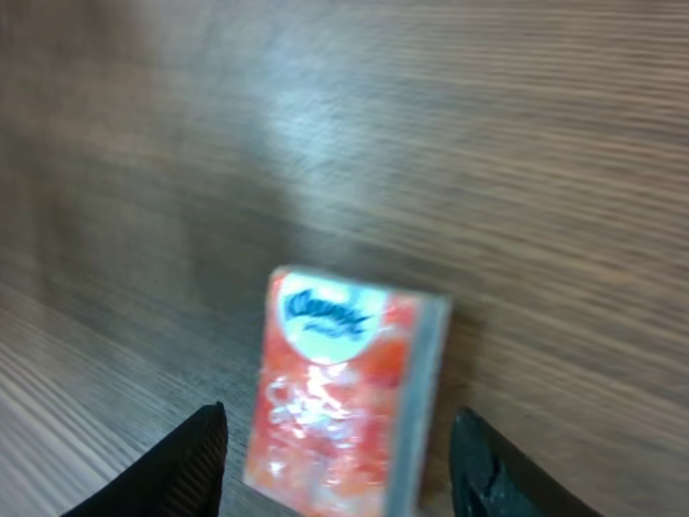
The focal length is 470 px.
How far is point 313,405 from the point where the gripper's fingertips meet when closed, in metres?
0.046

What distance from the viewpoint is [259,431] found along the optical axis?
0.487ft

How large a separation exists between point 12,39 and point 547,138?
322 millimetres

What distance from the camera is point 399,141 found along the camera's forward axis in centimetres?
16.6

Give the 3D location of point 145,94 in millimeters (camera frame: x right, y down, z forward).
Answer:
(-98, -81, 226)

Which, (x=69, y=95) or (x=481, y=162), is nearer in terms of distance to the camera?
(x=481, y=162)

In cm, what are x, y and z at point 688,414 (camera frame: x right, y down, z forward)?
(9.1, 4.1, 12.3)

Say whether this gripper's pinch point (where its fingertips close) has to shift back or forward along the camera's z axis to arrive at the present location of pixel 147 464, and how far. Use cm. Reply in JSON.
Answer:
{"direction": "back", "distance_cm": 2.8}

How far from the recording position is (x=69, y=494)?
22.5cm

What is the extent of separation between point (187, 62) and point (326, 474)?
18.7 centimetres

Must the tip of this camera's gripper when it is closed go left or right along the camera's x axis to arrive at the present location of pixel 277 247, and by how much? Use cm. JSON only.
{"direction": "left", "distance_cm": 2.5}

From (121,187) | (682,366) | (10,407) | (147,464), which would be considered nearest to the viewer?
(147,464)

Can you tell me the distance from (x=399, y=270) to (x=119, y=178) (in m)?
0.154

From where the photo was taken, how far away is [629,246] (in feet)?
0.435

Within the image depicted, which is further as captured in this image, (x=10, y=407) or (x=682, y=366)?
(x=10, y=407)

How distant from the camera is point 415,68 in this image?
0.543 feet

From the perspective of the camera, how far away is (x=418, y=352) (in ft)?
0.426

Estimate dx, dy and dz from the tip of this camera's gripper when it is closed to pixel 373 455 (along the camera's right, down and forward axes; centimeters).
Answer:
(1.0, 2.0, 3.4)

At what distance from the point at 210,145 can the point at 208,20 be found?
60 millimetres

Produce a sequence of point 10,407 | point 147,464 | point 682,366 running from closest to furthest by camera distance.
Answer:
point 147,464 → point 682,366 → point 10,407

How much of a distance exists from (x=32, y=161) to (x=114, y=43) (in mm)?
85

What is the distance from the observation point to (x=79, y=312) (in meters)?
0.233

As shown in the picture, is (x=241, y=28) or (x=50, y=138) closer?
(x=241, y=28)

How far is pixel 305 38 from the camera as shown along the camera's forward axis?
0.616 ft

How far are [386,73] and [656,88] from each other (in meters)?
0.085

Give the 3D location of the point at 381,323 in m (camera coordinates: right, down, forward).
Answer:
(0.010, 0.018, 0.132)

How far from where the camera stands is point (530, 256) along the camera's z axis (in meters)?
0.144
